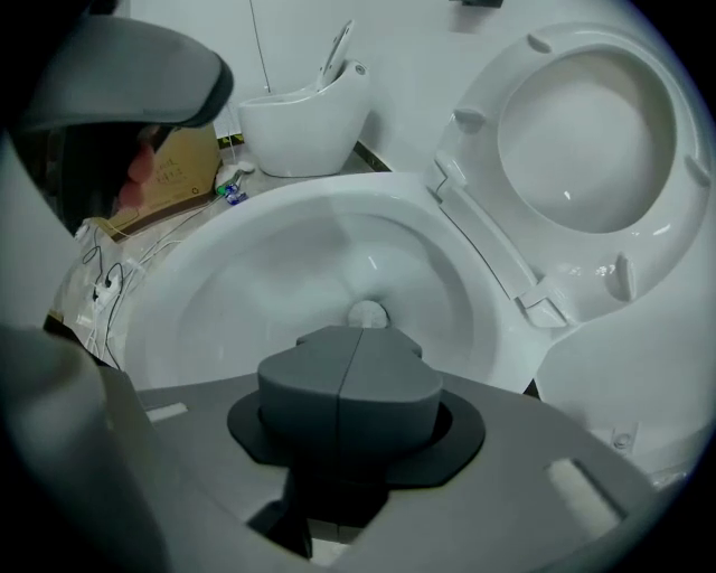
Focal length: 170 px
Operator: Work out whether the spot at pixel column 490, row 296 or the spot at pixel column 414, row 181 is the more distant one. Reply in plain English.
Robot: Comparing the spot at pixel column 490, row 296 with the spot at pixel column 414, row 181, the object at greater depth is the spot at pixel column 414, row 181.
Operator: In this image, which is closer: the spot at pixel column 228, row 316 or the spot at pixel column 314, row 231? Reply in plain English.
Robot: Of the two, the spot at pixel column 228, row 316 and the spot at pixel column 314, row 231, the one nearest the camera is the spot at pixel column 228, row 316.
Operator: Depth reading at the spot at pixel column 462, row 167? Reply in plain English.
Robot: Looking through the camera, the spot at pixel column 462, row 167 is about 8.2 in away.
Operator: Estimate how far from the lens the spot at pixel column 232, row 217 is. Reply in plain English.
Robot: Judging by eye, the spot at pixel column 232, row 217 is 6.4 in from the camera.
